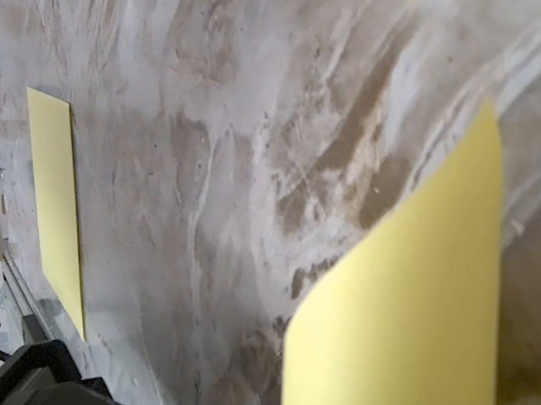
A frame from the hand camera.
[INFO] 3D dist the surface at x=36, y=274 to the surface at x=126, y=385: 10.6 inches
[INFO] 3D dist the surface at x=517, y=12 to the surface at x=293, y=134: 2.7 inches
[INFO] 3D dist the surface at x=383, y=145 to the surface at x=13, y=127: 20.4 inches
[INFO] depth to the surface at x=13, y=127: 21.9 inches
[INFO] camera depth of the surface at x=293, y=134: 5.5 inches
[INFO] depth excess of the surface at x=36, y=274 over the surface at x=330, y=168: 16.2 inches
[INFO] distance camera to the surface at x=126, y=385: 12.0 inches
